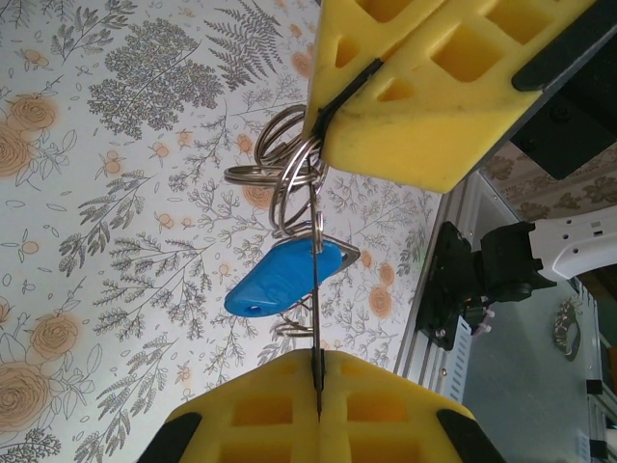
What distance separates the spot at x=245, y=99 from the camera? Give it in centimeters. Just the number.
42.9
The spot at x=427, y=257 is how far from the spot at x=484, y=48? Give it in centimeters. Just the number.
50.8
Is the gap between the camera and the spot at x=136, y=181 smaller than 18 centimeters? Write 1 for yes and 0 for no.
0
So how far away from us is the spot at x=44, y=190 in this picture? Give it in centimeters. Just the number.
28.2
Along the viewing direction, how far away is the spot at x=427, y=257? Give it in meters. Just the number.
0.555
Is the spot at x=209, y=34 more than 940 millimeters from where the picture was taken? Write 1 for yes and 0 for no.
0
